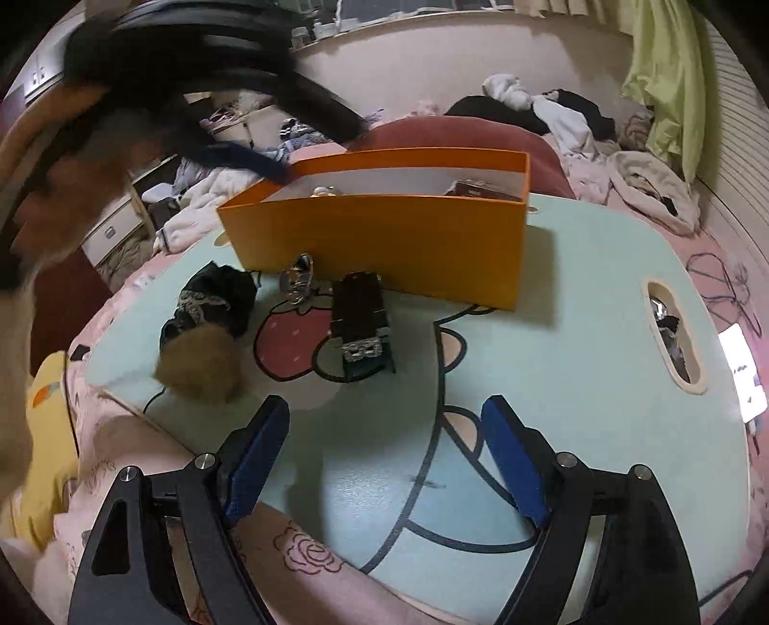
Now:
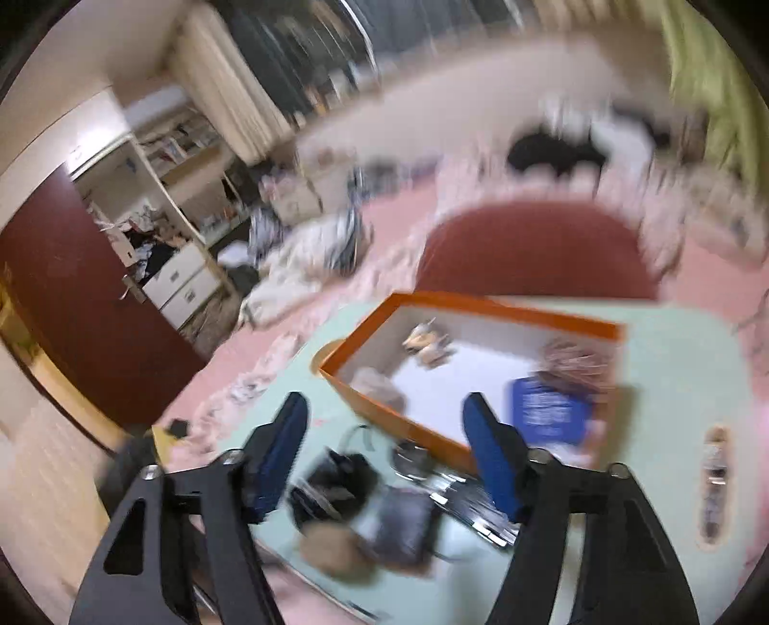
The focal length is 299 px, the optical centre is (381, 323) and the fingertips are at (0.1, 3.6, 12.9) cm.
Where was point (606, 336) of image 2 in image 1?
[515, 170]
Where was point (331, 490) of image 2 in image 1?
[208, 297]
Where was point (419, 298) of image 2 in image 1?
[327, 159]
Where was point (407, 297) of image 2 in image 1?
[315, 161]
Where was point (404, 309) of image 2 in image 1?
[309, 176]
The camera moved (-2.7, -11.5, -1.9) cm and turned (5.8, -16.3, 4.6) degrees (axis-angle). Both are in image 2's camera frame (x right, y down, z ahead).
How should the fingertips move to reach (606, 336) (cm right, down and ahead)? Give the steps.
Same point in image 1: (515, 170)
Lens distortion: too large to triangulate
Estimated depth ≈ 18.3 cm
Right of the camera ≈ 17.5 cm
Down from the camera ≈ 1.0 cm
From the fingertips = (right, down, depth) − fingertips = (17.5, 1.0, 18.3) − (0.1, 3.6, 12.9) = (17.4, -2.6, 5.4) cm
Is that point where the fingertips would close? no
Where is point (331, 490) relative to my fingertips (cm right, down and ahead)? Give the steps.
Same point in image 1: (208, 297)
Lens distortion: too large to triangulate
Estimated depth ≈ 21.1 cm
Right of the camera ≈ -4.0 cm
Down from the camera ≈ 13.4 cm
From the fingertips = (right, down, depth) − fingertips = (-4.0, 13.4, 21.1) − (0.1, 3.6, 12.9) = (-4.1, 9.8, 8.2) cm
Is that point where the fingertips would close? no
